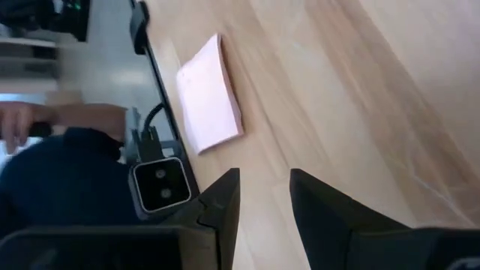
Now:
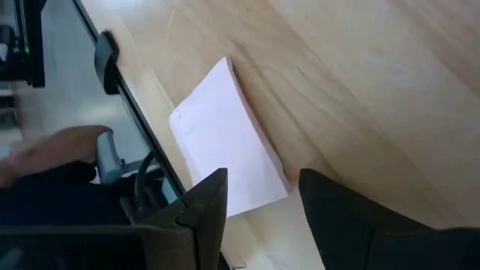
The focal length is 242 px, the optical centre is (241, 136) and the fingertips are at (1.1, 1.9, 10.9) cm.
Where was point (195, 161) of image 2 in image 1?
[187, 108]
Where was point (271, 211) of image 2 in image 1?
[232, 149]
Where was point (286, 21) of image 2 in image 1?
[255, 13]
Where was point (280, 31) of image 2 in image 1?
[251, 20]
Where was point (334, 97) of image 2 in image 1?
[273, 69]
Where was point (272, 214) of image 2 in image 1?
[231, 150]
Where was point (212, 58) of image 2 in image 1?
[209, 32]
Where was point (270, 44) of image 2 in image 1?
[244, 28]
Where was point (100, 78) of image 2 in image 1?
[132, 38]
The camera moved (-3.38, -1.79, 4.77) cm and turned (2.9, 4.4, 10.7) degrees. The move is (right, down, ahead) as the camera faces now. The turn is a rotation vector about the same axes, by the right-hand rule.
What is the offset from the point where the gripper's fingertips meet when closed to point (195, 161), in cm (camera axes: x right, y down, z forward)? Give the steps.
In image 1: (187, 108)
Lens distortion: small
Corrected for the turn = (187, 108) rotated by (-2.9, -4.4, -10.7) degrees = (164, 132)
Shift in x = 164 − 195 = -31 px
Pixels from centre = 164 − 241 = -77 px
Depth = (focal length × move right − pixels from centre × move ahead) ÷ shift = (242 × (-3.38) − (-77) × 4.77) ÷ (-31) = (-817.96 − (-367.29)) ÷ (-31) = -450.67 ÷ (-31) = 14.5 cm
Right of the camera = (x − centre x) × depth ÷ focal length = (195 − 241) × 14.5 ÷ 242 = -2.8 cm
Down from the camera = (y − centre y) × depth ÷ focal length = (161 − 136) × 14.5 ÷ 242 = 1.5 cm
From the fingertips = (right, down, depth) − fingertips = (-2.8, 1.5, 14.5) − (1.1, 1.9, 10.9) = (-3.9, -0.4, 3.6) cm
Between the fingers? no
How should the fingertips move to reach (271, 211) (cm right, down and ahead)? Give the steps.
In image 1: (232, 149)
Lens distortion: small
Corrected for the turn = (232, 149) rotated by (-2.9, -4.4, -10.7) degrees = (217, 165)
Shift in x = 217 − 271 = -54 px
Pixels from centre = 217 − 241 = -24 px
Depth = (focal length × move right − pixels from centre × move ahead) ÷ shift = (242 × (-3.38) − (-24) × 4.77) ÷ (-54) = (-817.96 − (-114.48)) ÷ (-54) = -703.48 ÷ (-54) = 13.0 cm
Right of the camera = (x − centre x) × depth ÷ focal length = (271 − 241) × 13.0 ÷ 242 = 1.6 cm
Down from the camera = (y − centre y) × depth ÷ focal length = (211 − 136) × 13.0 ÷ 242 = 4.0 cm
From the fingertips = (right, down, depth) − fingertips = (1.6, 4.0, 13.0) − (1.1, 1.9, 10.9) = (0.5, 2.1, 2.1) cm
Between the fingers? no
